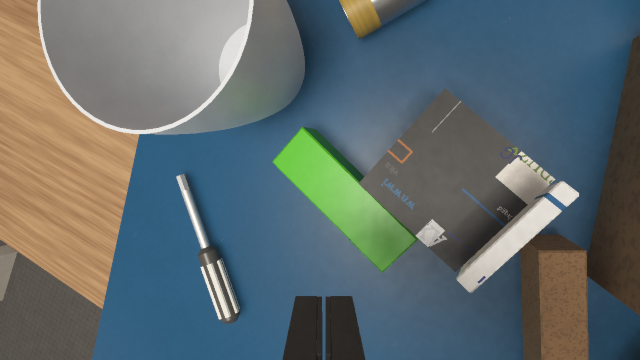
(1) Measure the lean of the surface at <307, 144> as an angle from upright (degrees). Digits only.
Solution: 90
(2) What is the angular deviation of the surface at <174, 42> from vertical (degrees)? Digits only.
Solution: 11
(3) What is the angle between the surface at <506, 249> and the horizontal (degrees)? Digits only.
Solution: 13
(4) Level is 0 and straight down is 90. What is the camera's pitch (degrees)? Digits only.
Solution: 74
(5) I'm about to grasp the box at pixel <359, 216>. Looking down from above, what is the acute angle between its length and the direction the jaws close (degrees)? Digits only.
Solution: 43
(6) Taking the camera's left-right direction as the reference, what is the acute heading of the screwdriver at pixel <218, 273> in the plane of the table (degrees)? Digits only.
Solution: 69
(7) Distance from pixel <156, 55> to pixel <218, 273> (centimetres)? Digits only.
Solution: 13
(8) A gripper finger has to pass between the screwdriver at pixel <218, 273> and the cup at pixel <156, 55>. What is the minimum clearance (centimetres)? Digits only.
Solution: 5
